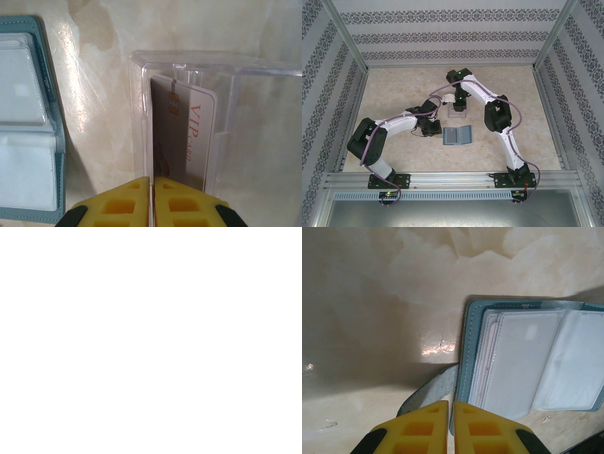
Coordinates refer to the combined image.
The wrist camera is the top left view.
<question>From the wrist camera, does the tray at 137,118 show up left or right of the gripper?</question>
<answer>Left.</answer>
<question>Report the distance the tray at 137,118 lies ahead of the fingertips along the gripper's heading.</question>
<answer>5.3 centimeters.</answer>
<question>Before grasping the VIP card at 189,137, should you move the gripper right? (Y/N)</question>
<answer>Y.</answer>
